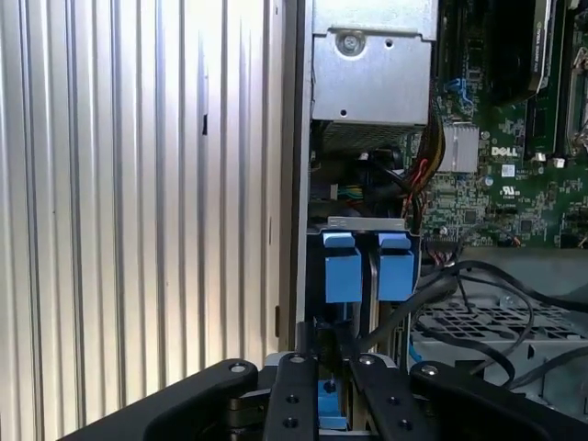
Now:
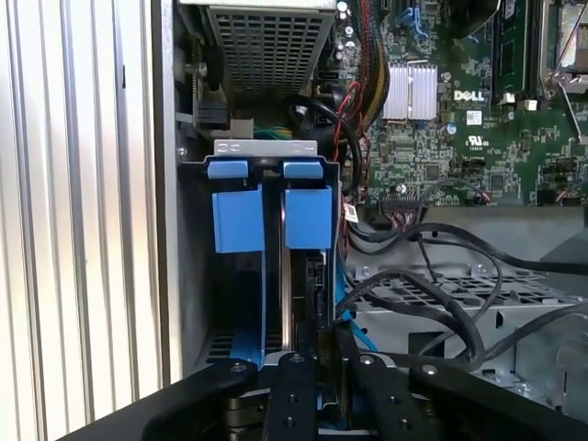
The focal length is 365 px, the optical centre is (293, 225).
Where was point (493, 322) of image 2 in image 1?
[525, 354]
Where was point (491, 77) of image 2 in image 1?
[524, 136]
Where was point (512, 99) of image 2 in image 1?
[543, 158]
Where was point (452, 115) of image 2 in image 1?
[489, 168]
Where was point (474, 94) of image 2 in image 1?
[509, 150]
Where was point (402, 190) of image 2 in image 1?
[444, 232]
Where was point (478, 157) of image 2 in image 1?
[510, 205]
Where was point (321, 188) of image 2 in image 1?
[406, 254]
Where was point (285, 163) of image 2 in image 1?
[380, 236]
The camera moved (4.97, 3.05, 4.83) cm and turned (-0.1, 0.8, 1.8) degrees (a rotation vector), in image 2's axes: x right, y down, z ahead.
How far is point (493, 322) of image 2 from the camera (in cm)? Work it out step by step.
Match in image 1: (525, 354)
Lens distortion: small
Without the rotation = (525, 354) rotated by (0.1, -0.8, -1.8) degrees = (522, 345)
Parallax in x = 522 − 493 = 29 px
Pixels from centre = 522 − 293 = 229 px
Depth = (focal length × move right − pixels from centre × move ahead) / parallax = (365 × 4.97 − 229 × 4.83) / 29 = (1814.05 − 1106.07) / 29 = 707.98 / 29 = 24.4 cm
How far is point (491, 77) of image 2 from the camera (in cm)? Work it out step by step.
Match in image 1: (524, 136)
Lens distortion: small
Without the rotation = (524, 136) rotated by (0.1, -0.8, -1.8) degrees = (514, 129)
Parallax in y = 129 − 77 = 52 px
Pixels from centre = 129 − 225 = -96 px
Depth = (focal length × move down − pixels from centre × move ahead) / parallax = (365 × 3.05 − (-96) × 4.83) / 52 = (1113.25 − (-463.68)) / 52 = 1576.93 / 52 = 30.3 cm
